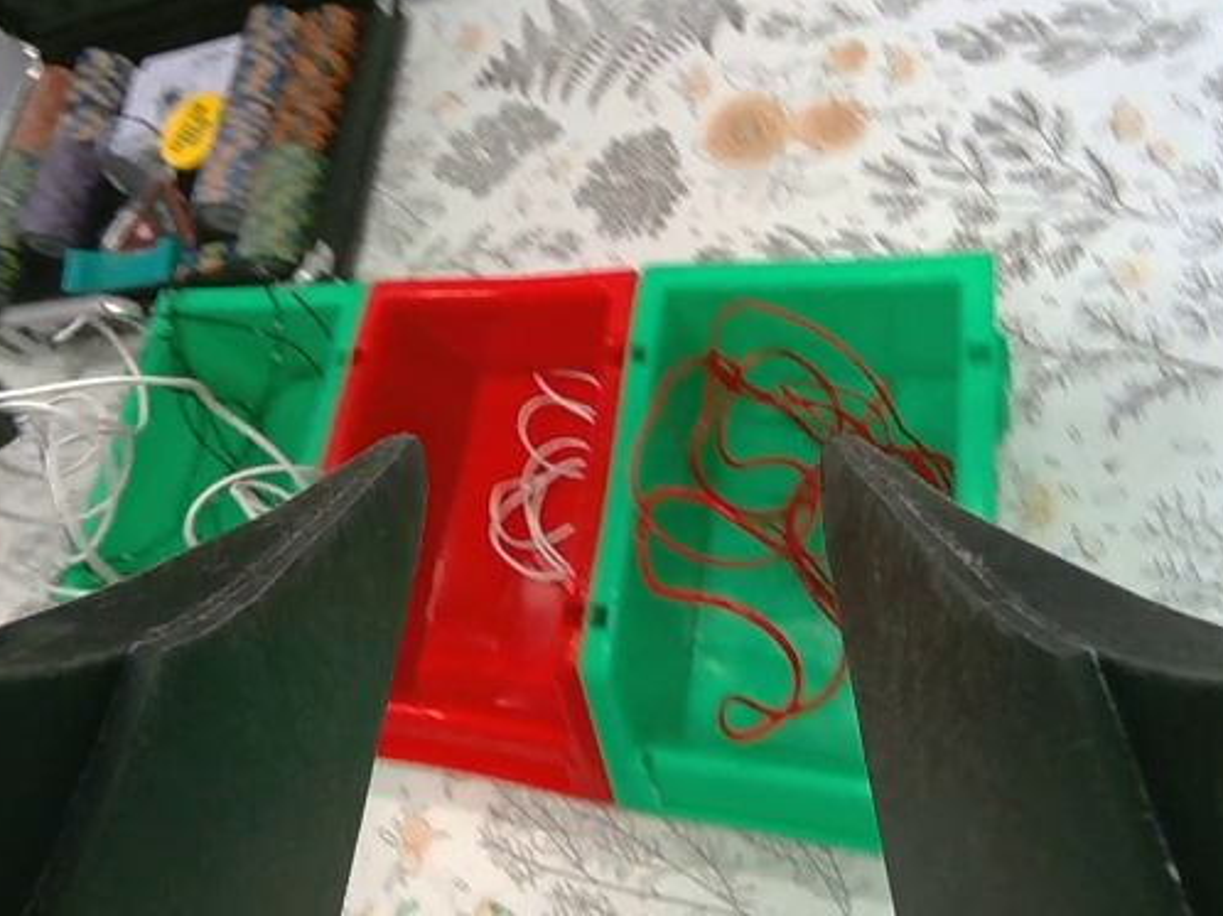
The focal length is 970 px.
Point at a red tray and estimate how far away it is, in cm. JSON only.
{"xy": [458, 394], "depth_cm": 43.5}
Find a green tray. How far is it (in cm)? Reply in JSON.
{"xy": [659, 659], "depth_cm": 33.1}
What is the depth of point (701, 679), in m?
0.36
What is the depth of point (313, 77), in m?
0.53
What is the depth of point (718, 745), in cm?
32.6
